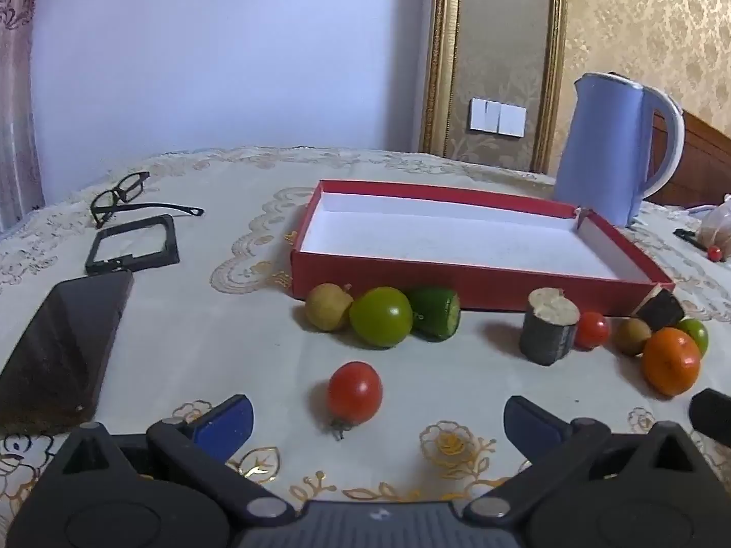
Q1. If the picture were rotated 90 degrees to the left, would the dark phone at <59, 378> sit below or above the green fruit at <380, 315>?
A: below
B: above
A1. A

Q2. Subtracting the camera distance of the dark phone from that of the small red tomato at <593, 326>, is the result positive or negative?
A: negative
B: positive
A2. B

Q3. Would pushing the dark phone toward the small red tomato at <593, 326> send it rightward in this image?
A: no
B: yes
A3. B

